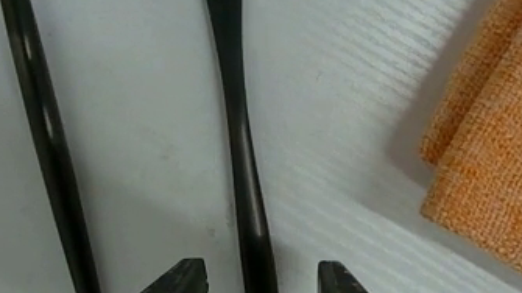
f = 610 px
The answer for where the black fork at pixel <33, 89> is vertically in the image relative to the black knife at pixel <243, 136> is up.
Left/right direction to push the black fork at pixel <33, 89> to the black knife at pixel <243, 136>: right.
